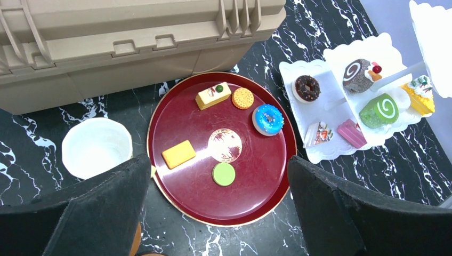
Putting the green disc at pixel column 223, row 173 into the spot the chocolate doughnut at pixel column 306, row 86 currently occupies means moving it which way in the image, right or left?
=> right
If the image were flipped only top to bottom, which side of the green disc would the chocolate doughnut at pixel column 306, row 86 be on, right or left?
=> right
If y counts upward from the bottom of the image, does min(y of the green disc, y of the blue doughnut at pixel column 268, row 118) equal the y of the green disc?
=> yes
Discarding the one that sits higher in the picture, which of the blue doughnut at pixel column 268, row 118 or the green disc is kept?
=> the green disc
